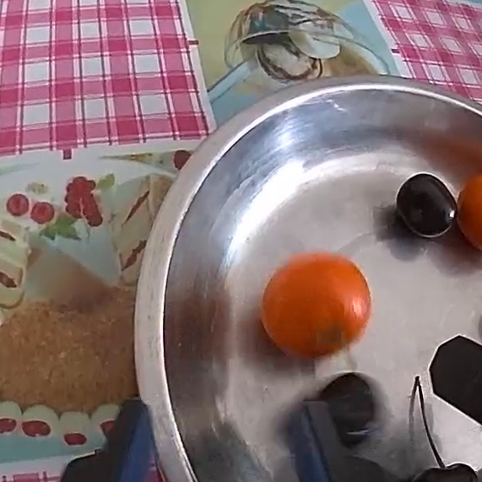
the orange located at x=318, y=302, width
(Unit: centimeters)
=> 3.5
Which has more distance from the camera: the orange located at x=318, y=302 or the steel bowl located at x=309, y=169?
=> steel bowl
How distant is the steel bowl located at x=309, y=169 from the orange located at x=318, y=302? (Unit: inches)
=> 2.9
